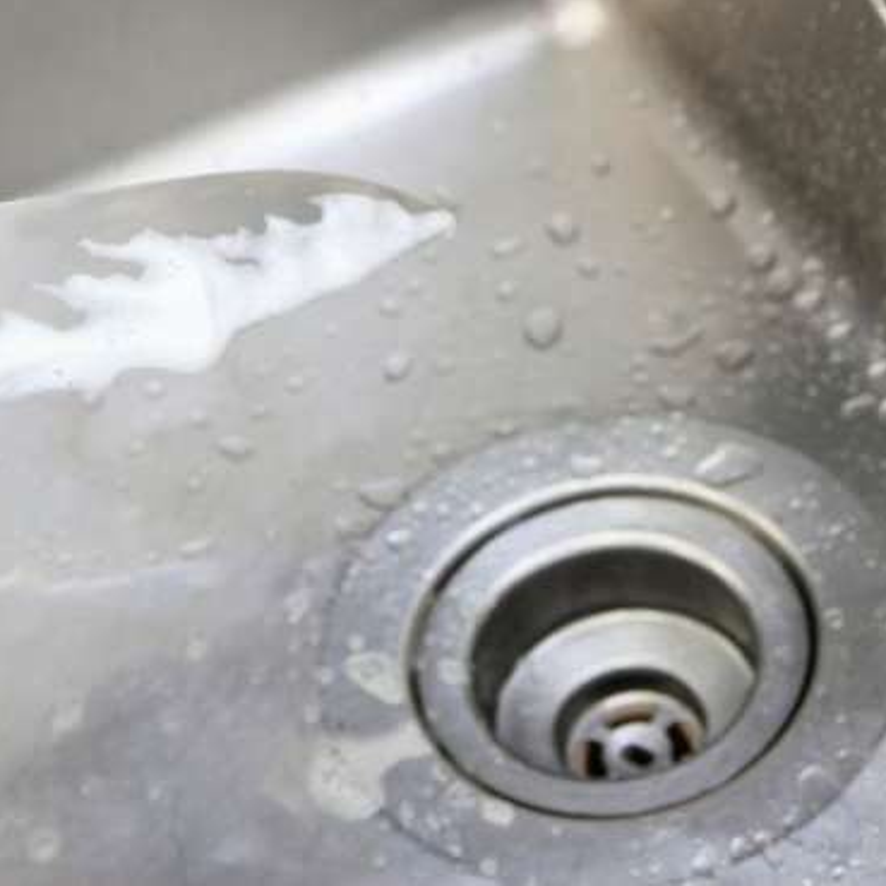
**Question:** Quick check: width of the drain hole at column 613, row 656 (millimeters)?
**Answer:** Maybe 79 millimeters.

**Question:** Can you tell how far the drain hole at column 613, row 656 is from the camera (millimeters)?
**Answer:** Roughly 759 millimeters from the viewpoint.

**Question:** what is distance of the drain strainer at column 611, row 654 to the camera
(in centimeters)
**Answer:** About 76.0 centimeters.

